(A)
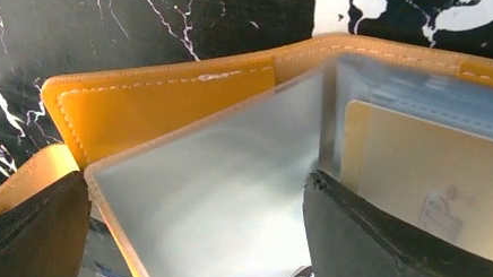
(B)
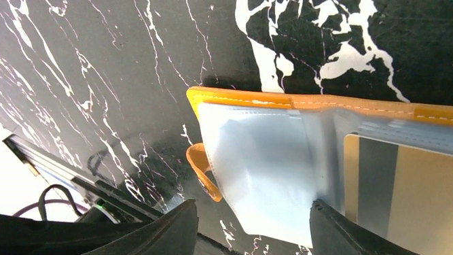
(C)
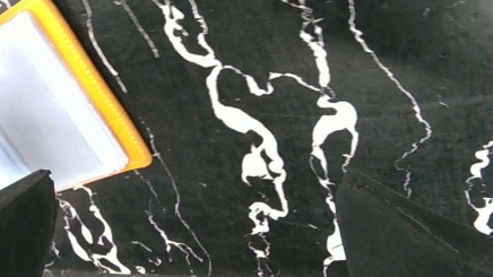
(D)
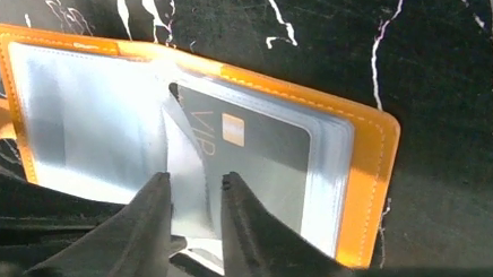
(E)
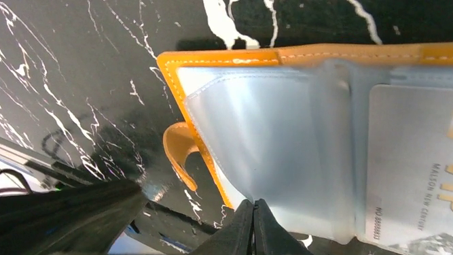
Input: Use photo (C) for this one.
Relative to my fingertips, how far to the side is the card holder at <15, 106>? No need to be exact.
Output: 98 mm left
